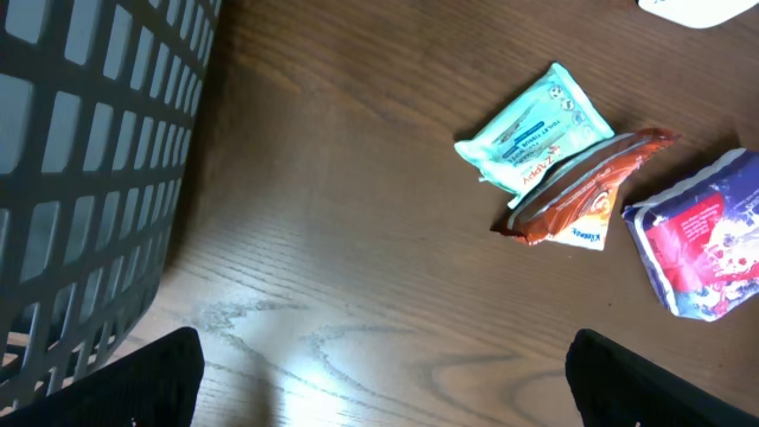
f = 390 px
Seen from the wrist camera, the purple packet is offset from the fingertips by 27.8 centimeters right.
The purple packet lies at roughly 33.9 centimeters from the camera.
